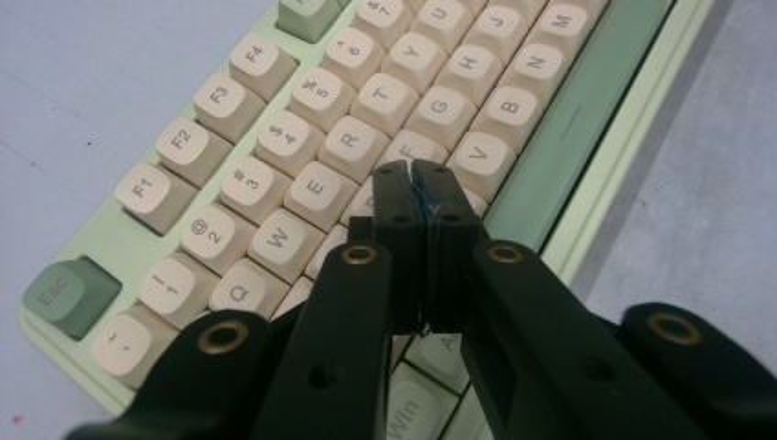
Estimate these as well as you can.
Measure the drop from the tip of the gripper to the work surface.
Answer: 0.037 m
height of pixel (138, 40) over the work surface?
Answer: 0.000 m
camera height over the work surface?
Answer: 0.135 m
